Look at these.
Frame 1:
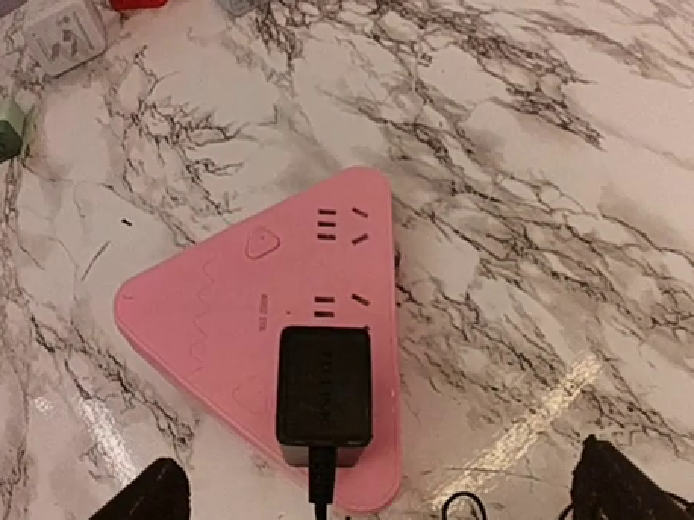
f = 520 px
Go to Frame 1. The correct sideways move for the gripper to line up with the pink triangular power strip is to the left.
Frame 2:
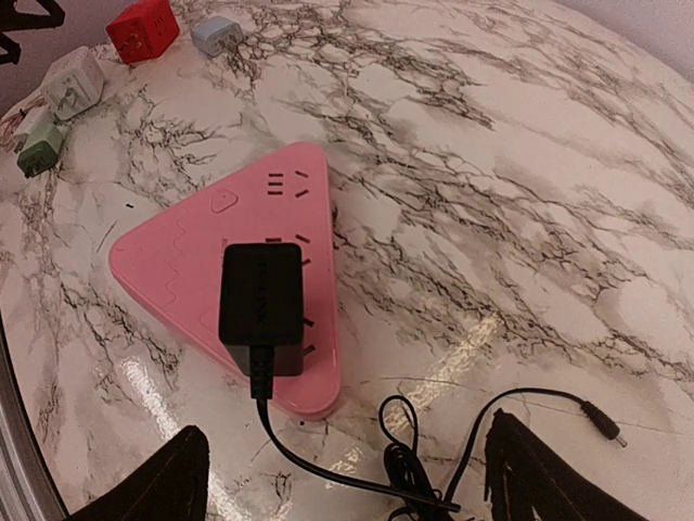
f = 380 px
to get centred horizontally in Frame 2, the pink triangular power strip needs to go right.
